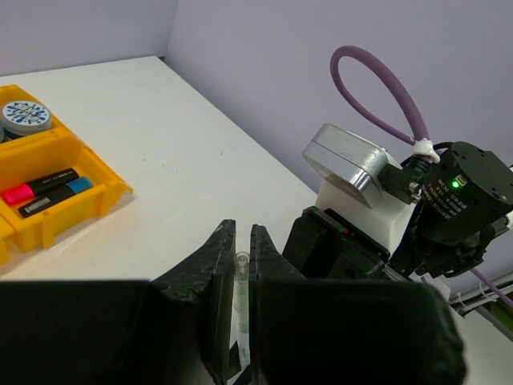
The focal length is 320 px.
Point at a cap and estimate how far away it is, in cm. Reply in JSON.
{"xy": [82, 184], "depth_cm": 50.1}
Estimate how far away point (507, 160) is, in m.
0.570
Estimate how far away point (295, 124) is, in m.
0.774
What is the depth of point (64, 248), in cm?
44.3
